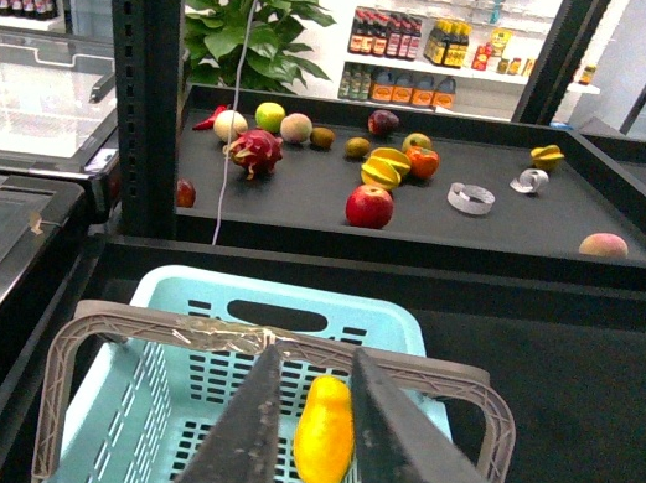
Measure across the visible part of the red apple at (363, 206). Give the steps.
Real size ≈ 9.5 cm
Edges: (346, 206), (393, 206)
Size in pixels = 393 − 346 = 47 px
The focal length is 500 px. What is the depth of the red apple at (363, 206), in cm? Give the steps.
Distance from the camera = focal length × real size / size in pixels = 500 × 9.5 / 47 = 101.1 cm
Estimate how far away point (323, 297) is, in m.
0.514
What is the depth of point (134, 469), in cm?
47.0
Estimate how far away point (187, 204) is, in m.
0.983
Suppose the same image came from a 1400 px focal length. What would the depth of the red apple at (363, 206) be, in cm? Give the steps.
Distance from the camera = focal length × real size / size in pixels = 1400 × 9.5 / 47 = 283.0 cm
